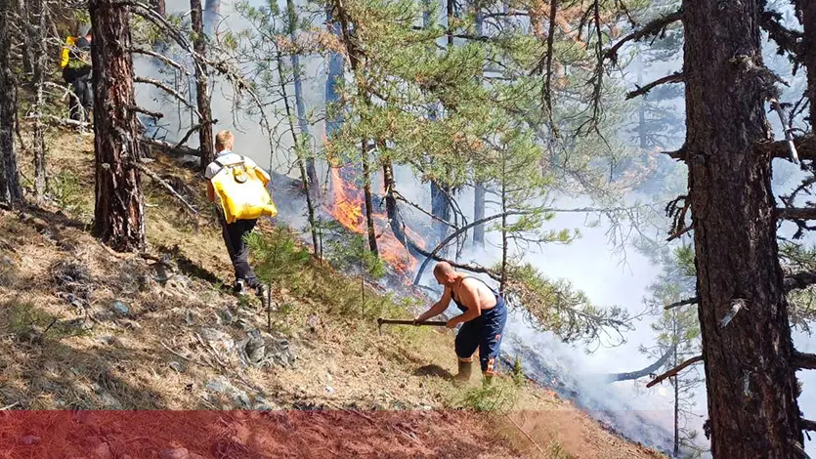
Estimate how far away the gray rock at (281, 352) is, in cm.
525.8
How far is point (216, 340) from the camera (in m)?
4.918
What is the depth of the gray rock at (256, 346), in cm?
504.7
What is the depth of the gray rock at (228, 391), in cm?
412.5
